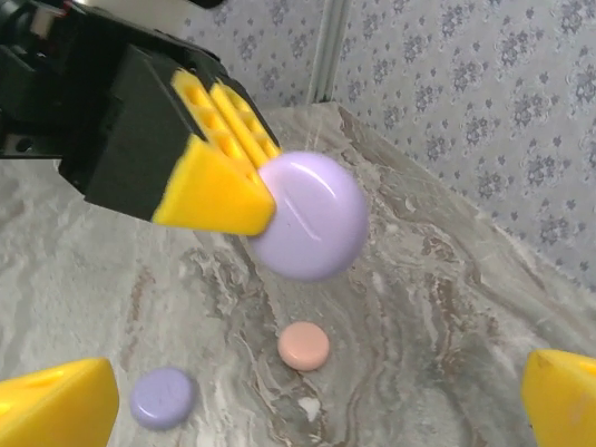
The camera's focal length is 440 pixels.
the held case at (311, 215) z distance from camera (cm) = 15.3
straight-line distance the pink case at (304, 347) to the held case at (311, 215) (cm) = 28.3
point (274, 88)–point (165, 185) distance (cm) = 78.8
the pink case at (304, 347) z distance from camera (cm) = 41.0
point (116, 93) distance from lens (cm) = 15.7
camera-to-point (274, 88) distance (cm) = 89.2
